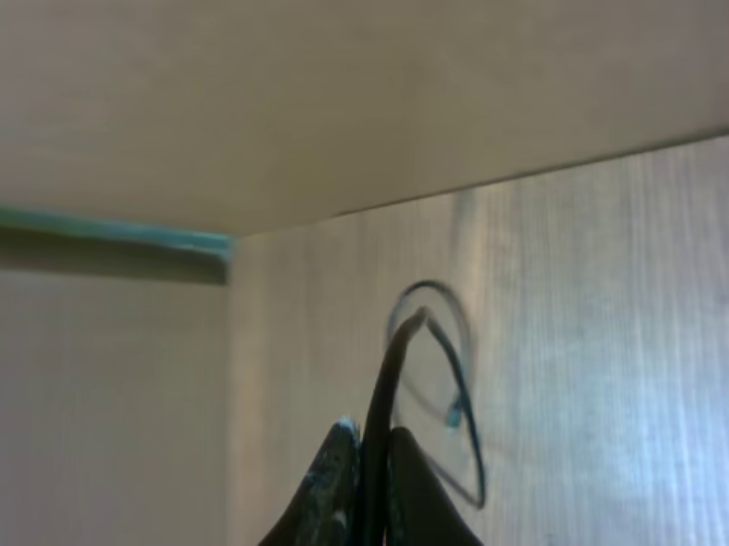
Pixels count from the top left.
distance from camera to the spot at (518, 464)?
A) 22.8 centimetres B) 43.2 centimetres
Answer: B) 43.2 centimetres
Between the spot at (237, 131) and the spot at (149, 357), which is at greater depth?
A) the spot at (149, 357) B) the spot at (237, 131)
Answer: A) the spot at (149, 357)
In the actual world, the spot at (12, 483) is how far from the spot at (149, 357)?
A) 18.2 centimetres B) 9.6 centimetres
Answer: A) 18.2 centimetres
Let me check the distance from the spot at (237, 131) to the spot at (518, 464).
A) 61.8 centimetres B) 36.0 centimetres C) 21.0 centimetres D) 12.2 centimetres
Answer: B) 36.0 centimetres
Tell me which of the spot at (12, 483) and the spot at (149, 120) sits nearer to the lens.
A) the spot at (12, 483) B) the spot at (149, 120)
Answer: B) the spot at (149, 120)
